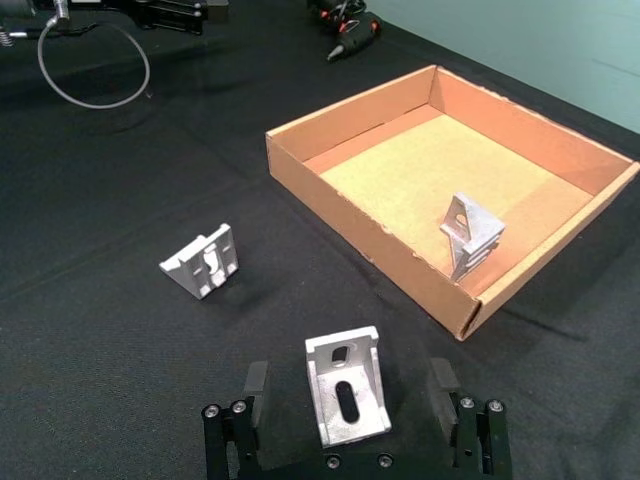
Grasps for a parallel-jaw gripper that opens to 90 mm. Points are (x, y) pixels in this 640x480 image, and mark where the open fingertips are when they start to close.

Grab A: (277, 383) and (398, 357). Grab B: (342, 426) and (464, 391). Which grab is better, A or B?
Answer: A

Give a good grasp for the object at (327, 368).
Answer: [[274, 380], [410, 371]]

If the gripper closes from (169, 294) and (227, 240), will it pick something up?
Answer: Yes

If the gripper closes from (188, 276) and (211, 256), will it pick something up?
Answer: No

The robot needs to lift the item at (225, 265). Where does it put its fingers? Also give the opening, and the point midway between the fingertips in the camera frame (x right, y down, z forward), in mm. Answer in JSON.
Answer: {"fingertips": [[169, 300], [239, 240]], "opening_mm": 60, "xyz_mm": [-71, 18, 249]}

